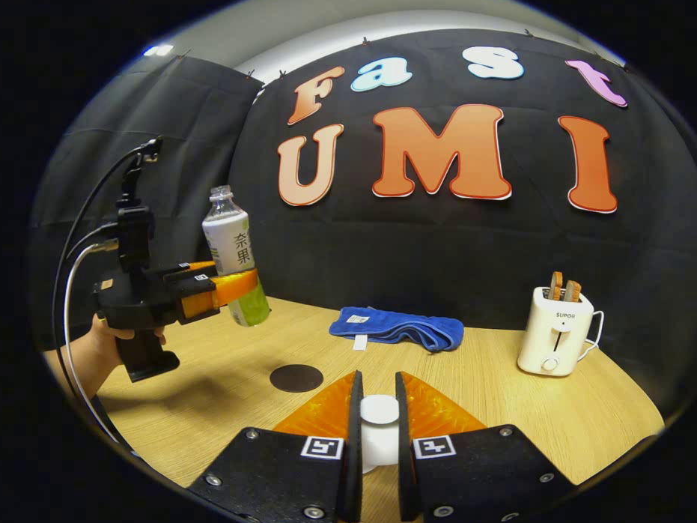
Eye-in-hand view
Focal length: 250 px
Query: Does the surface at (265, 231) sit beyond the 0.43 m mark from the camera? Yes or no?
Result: Yes
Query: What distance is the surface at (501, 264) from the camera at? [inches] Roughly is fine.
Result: About 18 in
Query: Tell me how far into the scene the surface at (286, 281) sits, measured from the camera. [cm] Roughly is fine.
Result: About 80 cm
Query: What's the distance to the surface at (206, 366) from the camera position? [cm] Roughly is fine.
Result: About 36 cm
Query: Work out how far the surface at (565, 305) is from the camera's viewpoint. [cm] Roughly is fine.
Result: About 24 cm
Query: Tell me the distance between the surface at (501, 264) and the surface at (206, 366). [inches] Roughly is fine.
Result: About 26 in
